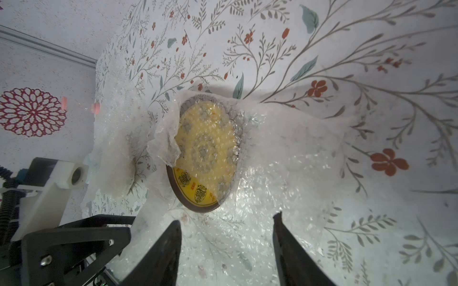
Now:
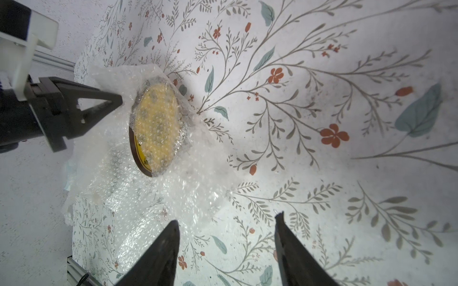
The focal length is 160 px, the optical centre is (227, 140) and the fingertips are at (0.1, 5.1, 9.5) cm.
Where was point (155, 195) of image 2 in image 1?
[176, 200]
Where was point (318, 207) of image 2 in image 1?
[364, 239]
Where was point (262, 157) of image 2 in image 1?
[297, 176]
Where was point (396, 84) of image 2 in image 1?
out of view
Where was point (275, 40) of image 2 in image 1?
[319, 50]
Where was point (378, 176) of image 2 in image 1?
[446, 216]
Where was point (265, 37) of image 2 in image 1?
[306, 45]
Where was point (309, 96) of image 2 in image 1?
[358, 114]
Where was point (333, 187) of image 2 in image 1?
[385, 219]
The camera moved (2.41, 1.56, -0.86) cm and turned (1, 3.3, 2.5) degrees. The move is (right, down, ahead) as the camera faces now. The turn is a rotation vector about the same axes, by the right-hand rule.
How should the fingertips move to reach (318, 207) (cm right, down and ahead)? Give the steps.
Match in image 1: (364, 239)
Lens distortion: small
Without the rotation = (364, 239) rotated by (-1, -3.3, -2.5) degrees = (354, 232)
Parallax in x = 354 − 318 = 36 px
Pixels from centre = 354 − 227 = 127 px
Depth = (focal length × move right − pixels from centre × move ahead) ÷ parallax = (160 × 2.41 − 127 × (-0.86)) ÷ 36 = (385.6 − (-109.22)) ÷ 36 = 494.82 ÷ 36 = 13.7 cm
Right of the camera ≈ 7.8 cm
Down from the camera ≈ 5.4 cm
Offset = (right, down, depth) − fingertips = (7.8, 5.4, 13.7) − (0.1, 5.1, 9.5) = (7.7, 0.3, 4.2) cm
Between the fingers? no
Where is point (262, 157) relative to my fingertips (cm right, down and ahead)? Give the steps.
Match in image 1: (297, 176)
Lens distortion: small
Without the rotation = (297, 176) rotated by (-1, -3.3, -2.5) degrees = (288, 175)
Parallax in x = 288 − 262 = 26 px
Pixels from centre = 288 − 227 = 61 px
Depth = (focal length × move right − pixels from centre × move ahead) ÷ parallax = (160 × 2.41 − 61 × (-0.86)) ÷ 26 = (385.6 − (-52.46)) ÷ 26 = 438.06 ÷ 26 = 16.8 cm
Right of the camera = (x − centre x) × depth ÷ focal length = (262 − 227) × 16.8 ÷ 160 = 3.7 cm
Down from the camera = (y − centre y) × depth ÷ focal length = (157 − 140) × 16.8 ÷ 160 = 1.8 cm
Offset = (right, down, depth) − fingertips = (3.7, 1.8, 16.8) − (0.1, 5.1, 9.5) = (3.6, -3.3, 7.3) cm
Between the fingers? no
